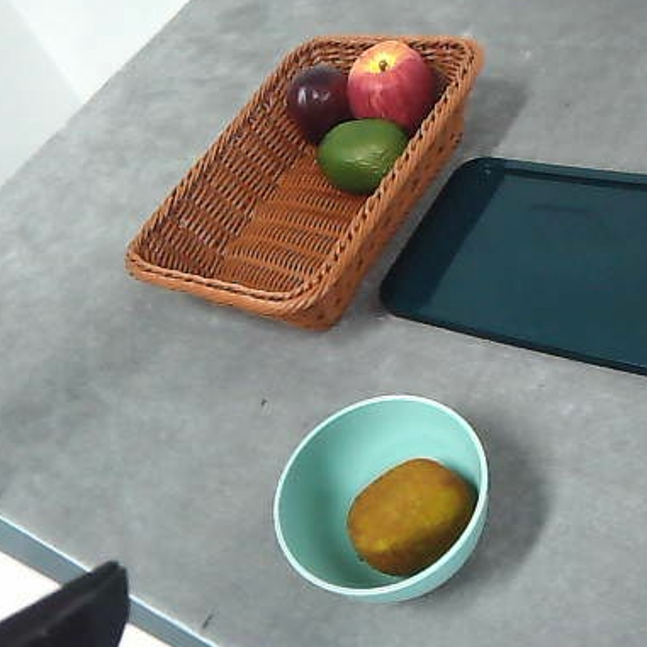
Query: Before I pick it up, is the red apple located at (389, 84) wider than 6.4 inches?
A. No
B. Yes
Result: A
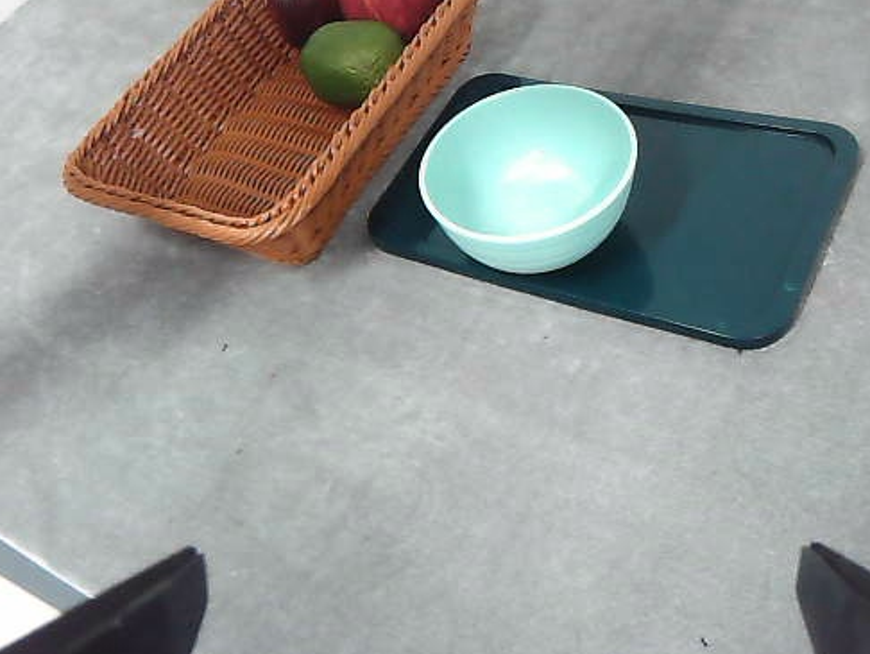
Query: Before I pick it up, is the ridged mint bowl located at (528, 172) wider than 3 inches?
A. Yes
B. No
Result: A
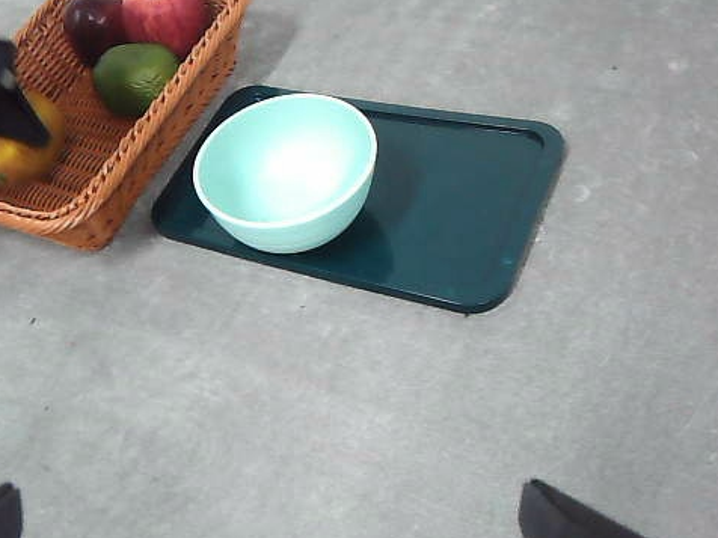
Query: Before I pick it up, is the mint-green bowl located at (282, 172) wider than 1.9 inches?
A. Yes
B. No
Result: A
